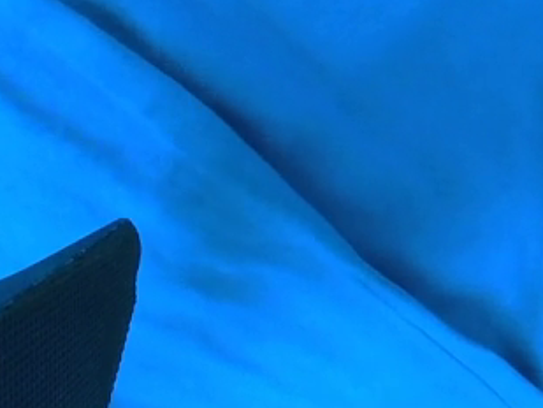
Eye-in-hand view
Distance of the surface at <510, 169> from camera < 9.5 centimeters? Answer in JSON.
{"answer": false}
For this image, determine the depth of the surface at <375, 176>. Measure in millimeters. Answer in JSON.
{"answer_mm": 167}
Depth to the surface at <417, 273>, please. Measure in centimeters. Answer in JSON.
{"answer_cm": 18.3}
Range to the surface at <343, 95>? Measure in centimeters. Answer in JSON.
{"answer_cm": 15.5}
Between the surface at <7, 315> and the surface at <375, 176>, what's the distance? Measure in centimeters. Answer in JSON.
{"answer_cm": 9.4}
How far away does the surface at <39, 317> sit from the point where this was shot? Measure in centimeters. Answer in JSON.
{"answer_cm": 10.7}
